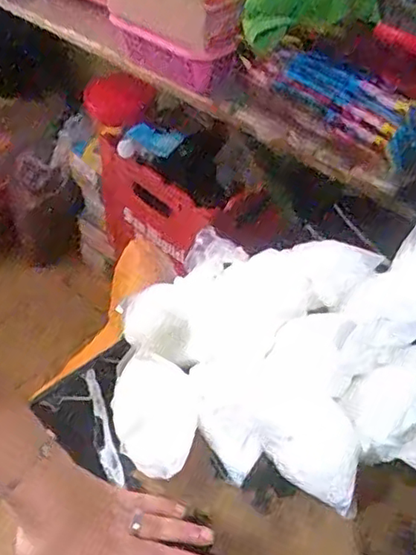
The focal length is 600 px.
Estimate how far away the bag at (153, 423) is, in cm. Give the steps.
Endpoints: (153, 354), (153, 479)
Actual span ~ 11.6 cm
Span in pixels = 479 - 354 = 125 px
Depth = focal length * actual span / span in pixels = 600 * 11.6 / 125 = 55.7 cm
